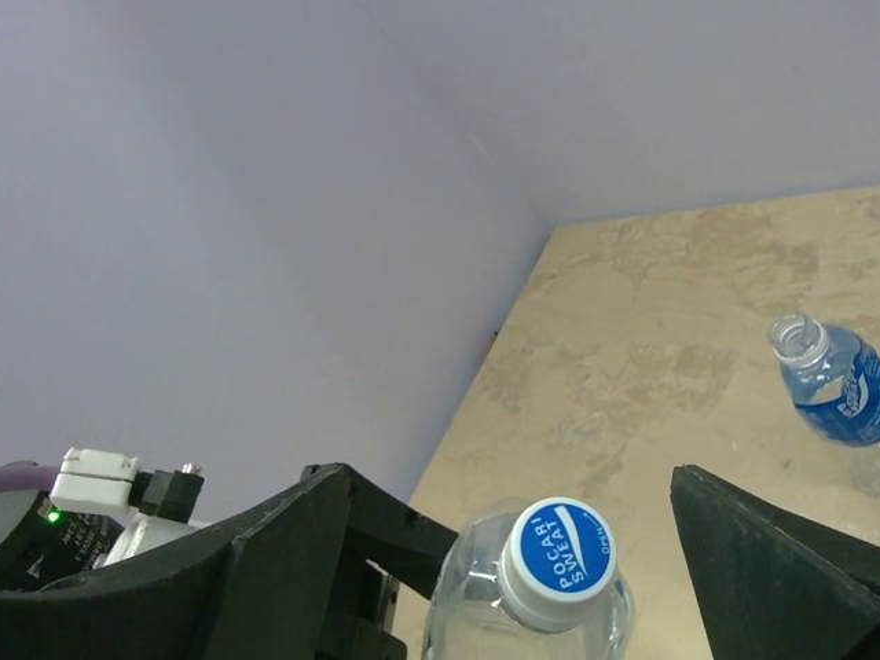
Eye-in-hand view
Operator: The white cap located at x=558, y=557 doesn't move. Which way, right or left, does the bottle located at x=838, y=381 need to travel in the image to reach it?
Robot: Left.
Operator: If someone slid the white cap located at x=558, y=557 over to the bottle, would it travel up or down in the frame?
Robot: Up.
Operator: Along the camera's depth axis, is the white cap located at x=558, y=557 closer or farther than the bottle?
Robot: Closer.
